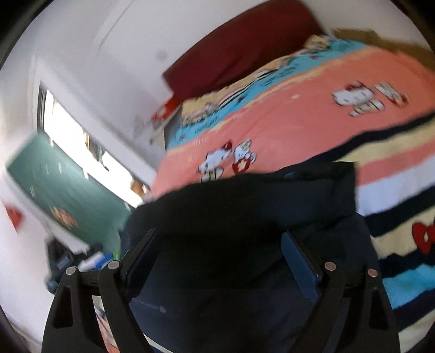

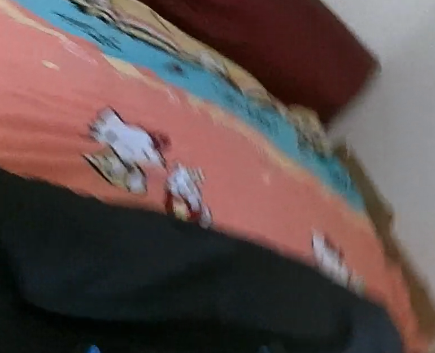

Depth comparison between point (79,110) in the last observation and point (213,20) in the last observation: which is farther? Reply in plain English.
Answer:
Point (213,20) in the last observation, by depth.
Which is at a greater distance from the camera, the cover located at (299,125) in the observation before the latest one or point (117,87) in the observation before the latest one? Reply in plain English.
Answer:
Point (117,87) in the observation before the latest one, I'd say.
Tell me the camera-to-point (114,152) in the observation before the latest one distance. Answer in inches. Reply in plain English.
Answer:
I'd estimate 48.5 inches.
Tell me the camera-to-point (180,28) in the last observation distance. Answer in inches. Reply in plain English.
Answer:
It's about 52.5 inches away.
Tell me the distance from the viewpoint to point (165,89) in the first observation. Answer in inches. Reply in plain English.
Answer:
Maybe 56.9 inches.
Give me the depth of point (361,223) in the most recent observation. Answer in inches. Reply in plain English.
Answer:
Close to 43.8 inches.
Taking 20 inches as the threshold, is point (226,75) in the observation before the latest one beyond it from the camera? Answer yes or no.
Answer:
yes
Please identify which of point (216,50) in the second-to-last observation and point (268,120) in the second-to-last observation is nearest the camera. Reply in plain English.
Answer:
Point (268,120) in the second-to-last observation is closest.
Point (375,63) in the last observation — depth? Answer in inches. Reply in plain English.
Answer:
Approximately 62.2 inches.
